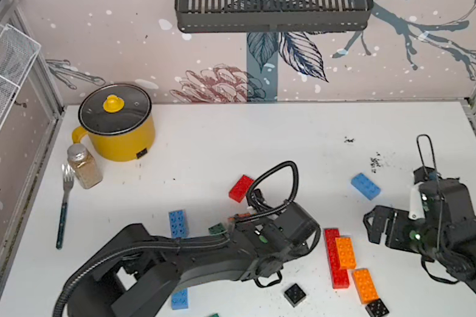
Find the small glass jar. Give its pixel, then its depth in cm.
(87, 170), 101.6 cm
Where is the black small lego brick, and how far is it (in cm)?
(294, 293), 87.0 cm
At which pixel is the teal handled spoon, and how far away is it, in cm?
(67, 174), 107.5 cm
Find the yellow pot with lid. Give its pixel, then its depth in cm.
(116, 127), 101.7 cm
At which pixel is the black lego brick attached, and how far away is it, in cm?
(377, 309), 85.1 cm
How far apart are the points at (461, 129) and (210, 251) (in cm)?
90.0
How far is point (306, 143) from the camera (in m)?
1.146
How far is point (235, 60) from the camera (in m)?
1.176
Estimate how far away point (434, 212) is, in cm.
64.3
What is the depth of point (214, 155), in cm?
111.9
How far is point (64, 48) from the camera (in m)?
1.144
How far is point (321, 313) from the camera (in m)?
0.865
